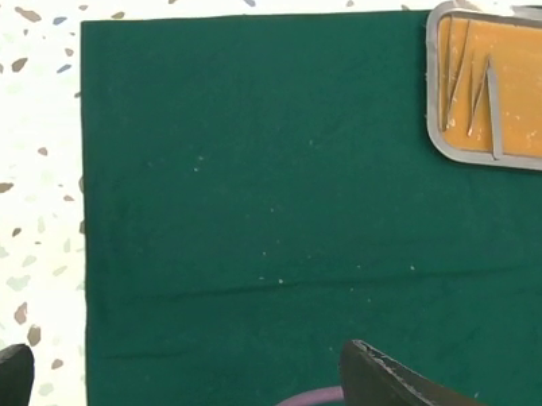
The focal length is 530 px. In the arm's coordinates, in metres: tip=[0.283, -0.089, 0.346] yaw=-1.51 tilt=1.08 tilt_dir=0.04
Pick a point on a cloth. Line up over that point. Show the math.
Cloth: at (278, 216)
Where the gripper would land: (187, 378)
Error right in the image ≈ 0.085 m
Error up in the image ≈ 0.153 m
Image right, in the arm's axes = (cos(yaw), sin(yaw)) = (cos(-1.51), sin(-1.51)) = (0.061, -0.998)
Image up, in the arm's axes = (-sin(yaw), cos(yaw)) = (0.998, 0.061)
Move = error right × image right + error up × image up = 0.085 × (0.061, -0.998) + 0.153 × (0.998, 0.061) = (0.158, -0.075) m
Target = tip + move = (0.283, -0.089) + (0.158, -0.075) = (0.441, -0.164) m
Length of the move = √(0.158² + (-0.075)²) = 0.175 m
Lined up already (within 0.02 m)? 0.175 ≥ 0.02, so no
